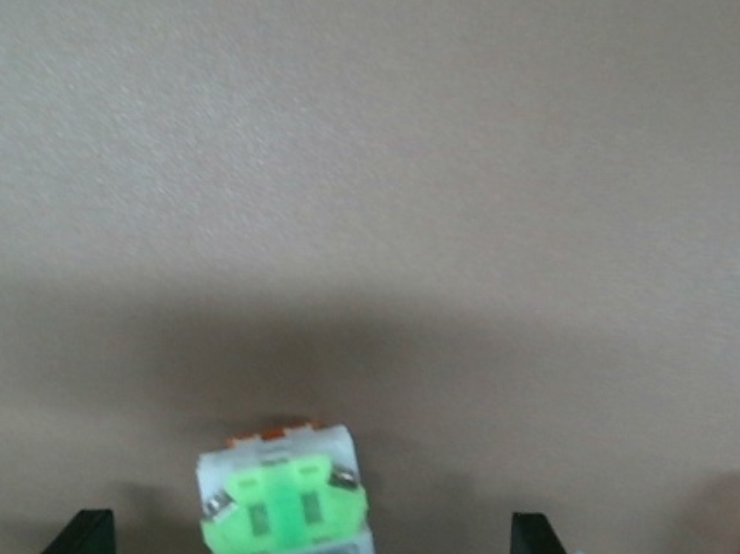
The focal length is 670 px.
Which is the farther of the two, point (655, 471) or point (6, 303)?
point (655, 471)

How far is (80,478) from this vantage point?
174 millimetres

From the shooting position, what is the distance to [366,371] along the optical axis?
0.185 metres

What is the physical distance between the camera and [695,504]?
207mm

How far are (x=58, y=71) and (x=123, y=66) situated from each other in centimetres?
1.6

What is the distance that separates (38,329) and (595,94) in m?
0.162

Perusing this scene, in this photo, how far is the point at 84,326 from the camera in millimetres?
170

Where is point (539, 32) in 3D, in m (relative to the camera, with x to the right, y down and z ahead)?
(0.047, -0.067, 0.185)

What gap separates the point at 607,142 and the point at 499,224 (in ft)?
0.128

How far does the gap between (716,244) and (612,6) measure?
7.6cm

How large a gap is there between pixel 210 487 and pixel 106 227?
0.229 feet

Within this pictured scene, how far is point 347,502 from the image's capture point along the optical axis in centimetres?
15.9

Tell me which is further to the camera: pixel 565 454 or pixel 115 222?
pixel 565 454

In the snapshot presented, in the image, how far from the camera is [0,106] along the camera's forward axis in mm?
162

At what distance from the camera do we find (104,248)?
17.0cm

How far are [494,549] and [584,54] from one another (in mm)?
144

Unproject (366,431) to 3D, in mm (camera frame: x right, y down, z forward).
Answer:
(-1, 43, 187)

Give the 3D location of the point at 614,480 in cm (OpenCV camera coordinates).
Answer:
(7.3, 6.1, 20.1)

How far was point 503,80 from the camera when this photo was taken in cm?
18.4

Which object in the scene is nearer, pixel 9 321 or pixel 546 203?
pixel 9 321

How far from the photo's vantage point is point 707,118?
0.196 meters
